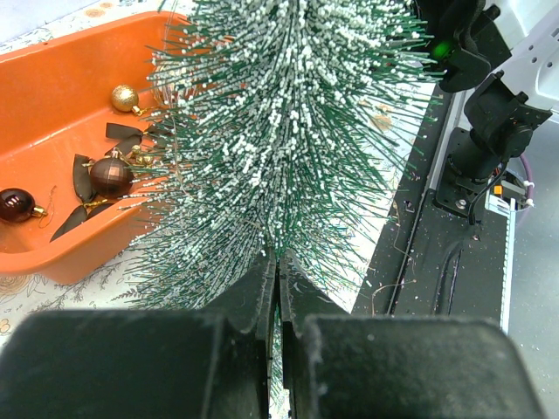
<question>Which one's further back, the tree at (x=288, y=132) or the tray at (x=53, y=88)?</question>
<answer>The tray lies farther out.</answer>
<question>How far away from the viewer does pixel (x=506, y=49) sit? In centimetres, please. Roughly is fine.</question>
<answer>That's 32 cm.</answer>
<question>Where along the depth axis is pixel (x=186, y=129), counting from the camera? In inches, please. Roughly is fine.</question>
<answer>5 in from the camera.</answer>
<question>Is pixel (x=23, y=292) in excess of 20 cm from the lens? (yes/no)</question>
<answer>Yes.</answer>
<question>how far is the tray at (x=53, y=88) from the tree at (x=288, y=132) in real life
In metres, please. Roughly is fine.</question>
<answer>Roughly 0.46 m.</answer>
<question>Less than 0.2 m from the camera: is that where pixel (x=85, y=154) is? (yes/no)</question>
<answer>No.</answer>
